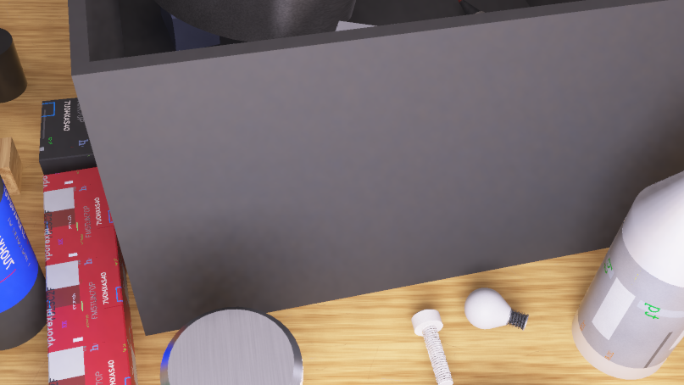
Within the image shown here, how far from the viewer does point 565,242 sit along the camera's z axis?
1.784 ft

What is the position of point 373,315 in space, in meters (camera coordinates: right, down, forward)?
(0.021, 0.083, 0.517)

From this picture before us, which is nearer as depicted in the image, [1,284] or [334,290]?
[1,284]

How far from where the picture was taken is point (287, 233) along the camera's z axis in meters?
0.46

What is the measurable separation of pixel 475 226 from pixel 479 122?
3.87 inches

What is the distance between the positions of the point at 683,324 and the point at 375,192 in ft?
0.63

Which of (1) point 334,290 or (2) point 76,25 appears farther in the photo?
(1) point 334,290

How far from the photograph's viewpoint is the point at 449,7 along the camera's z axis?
0.74 m

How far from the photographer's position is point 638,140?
473 millimetres

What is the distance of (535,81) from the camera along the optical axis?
410 mm

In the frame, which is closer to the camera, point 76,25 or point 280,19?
point 76,25

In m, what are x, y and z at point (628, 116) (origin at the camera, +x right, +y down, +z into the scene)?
(0.167, -0.044, 0.453)

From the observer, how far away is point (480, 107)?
1.358 ft

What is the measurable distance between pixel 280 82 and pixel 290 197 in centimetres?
8.5

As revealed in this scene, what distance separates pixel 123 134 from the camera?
364mm

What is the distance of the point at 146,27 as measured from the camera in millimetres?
701

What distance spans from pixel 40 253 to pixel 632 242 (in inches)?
15.24
